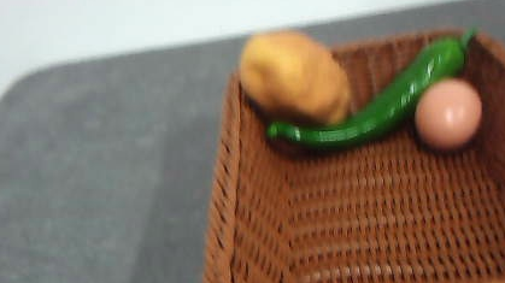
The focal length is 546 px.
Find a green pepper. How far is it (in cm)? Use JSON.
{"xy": [381, 105], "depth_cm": 38.8}
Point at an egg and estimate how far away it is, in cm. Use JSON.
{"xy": [447, 113], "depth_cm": 35.1}
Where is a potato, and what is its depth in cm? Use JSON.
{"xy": [295, 77], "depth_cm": 35.4}
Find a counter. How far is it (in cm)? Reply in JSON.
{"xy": [57, 282], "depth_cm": 33.6}
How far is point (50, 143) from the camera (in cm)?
50.5
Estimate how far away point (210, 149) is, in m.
0.45
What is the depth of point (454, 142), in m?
0.35
